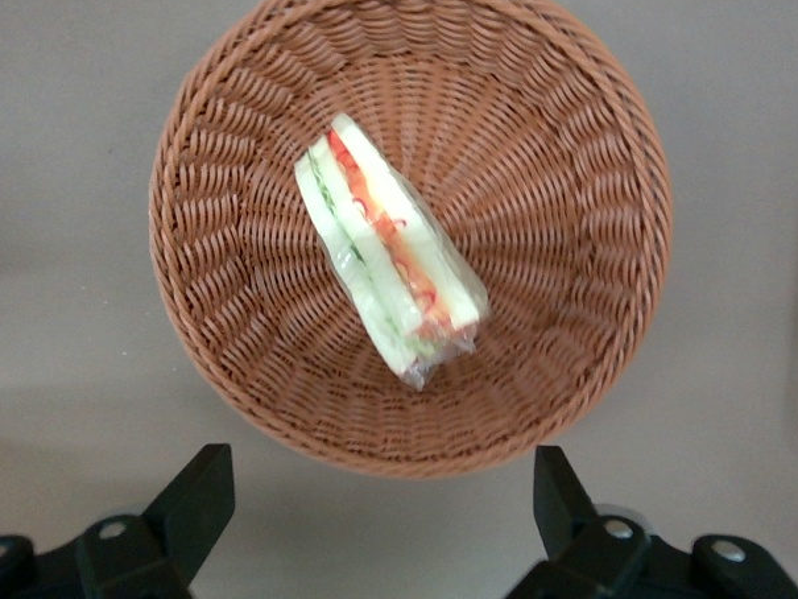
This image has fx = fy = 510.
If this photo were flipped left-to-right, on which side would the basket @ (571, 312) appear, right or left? Left.
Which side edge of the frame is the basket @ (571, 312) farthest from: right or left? Left.
